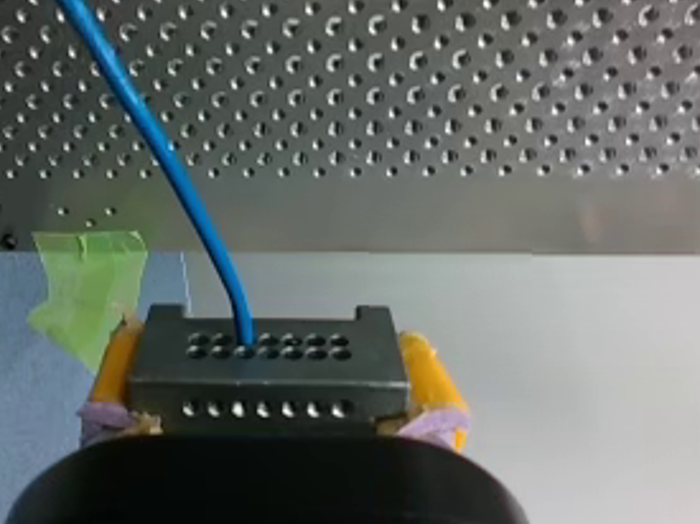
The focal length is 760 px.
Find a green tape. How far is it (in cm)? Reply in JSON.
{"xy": [92, 263], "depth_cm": 50.2}
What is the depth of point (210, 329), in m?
0.12
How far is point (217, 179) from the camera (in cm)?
44.0
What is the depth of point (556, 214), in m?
0.44
